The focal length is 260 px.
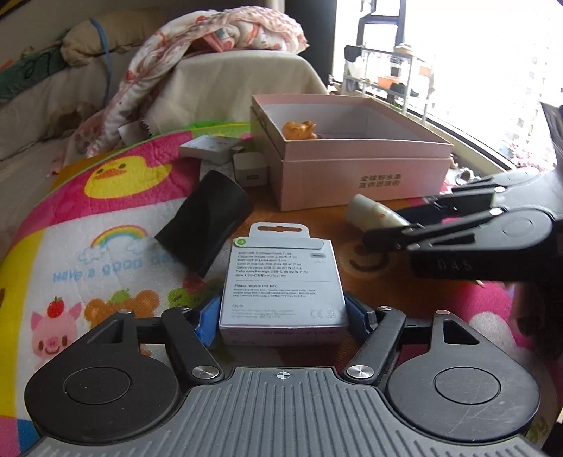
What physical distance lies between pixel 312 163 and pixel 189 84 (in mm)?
315

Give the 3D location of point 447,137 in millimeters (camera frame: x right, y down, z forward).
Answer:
(1372, -789, 1766)

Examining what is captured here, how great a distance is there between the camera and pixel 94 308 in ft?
0.470

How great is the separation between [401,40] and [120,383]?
9.452 ft

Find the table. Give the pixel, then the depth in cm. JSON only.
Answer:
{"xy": [316, 225], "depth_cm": 22.5}

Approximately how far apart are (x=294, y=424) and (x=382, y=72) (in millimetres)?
2926

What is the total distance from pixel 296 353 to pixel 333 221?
0.127 m

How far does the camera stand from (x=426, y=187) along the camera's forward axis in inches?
10.32

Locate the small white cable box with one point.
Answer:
(283, 281)

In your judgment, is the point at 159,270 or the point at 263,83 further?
the point at 263,83

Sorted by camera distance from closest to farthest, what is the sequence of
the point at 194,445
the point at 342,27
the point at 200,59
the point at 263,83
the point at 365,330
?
the point at 194,445 → the point at 365,330 → the point at 200,59 → the point at 263,83 → the point at 342,27

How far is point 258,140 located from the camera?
0.311 metres

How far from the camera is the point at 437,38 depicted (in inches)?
63.08

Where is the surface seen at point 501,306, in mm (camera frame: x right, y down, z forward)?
(180, 60, 153)

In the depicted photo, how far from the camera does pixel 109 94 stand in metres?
0.742

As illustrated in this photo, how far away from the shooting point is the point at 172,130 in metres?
0.405

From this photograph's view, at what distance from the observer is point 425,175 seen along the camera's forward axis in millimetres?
249

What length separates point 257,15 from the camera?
37.7 cm

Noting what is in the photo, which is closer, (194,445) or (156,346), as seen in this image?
(194,445)
